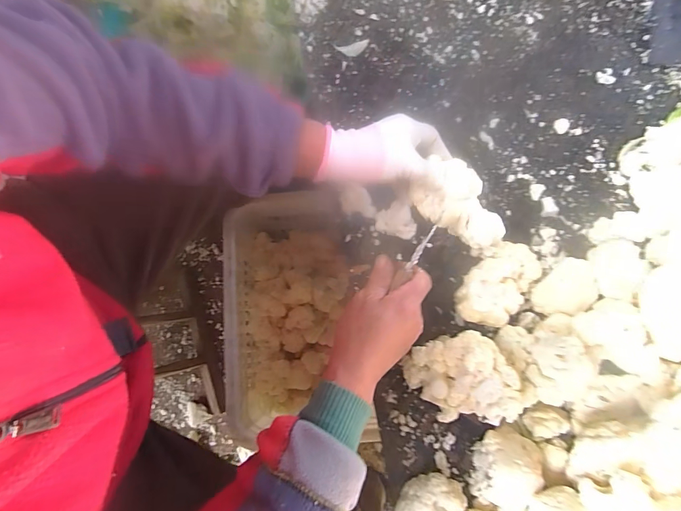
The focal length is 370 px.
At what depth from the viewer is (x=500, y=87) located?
1.659 ft

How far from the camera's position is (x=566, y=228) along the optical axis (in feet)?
1.50

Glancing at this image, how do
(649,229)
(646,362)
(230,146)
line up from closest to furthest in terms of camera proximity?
(230,146) → (646,362) → (649,229)

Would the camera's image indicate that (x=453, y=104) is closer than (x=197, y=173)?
No

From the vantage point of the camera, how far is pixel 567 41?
52.3cm

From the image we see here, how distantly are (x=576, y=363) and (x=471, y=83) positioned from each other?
0.38 m

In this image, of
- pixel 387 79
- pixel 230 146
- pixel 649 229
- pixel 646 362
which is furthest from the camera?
pixel 387 79

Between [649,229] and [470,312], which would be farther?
[649,229]

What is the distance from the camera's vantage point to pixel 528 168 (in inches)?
18.76

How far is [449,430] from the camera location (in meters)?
0.42

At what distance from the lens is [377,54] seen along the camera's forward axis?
1.724ft

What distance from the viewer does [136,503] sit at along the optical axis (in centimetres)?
37.9

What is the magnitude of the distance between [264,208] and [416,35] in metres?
0.34

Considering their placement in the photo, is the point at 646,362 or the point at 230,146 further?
the point at 646,362

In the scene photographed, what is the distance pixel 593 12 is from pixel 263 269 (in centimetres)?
63.6

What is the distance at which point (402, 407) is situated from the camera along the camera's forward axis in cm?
42.5

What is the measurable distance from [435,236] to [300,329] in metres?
0.28

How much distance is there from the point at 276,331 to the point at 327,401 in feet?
1.08

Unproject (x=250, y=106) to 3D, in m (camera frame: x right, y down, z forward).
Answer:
(-0.078, -0.130, 0.319)

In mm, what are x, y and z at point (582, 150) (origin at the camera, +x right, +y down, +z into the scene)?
(317, -138, 481)

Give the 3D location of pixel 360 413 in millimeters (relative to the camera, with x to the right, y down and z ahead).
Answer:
(16, 128, 299)

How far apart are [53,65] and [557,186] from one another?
0.52 metres

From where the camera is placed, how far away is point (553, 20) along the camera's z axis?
1.746 ft
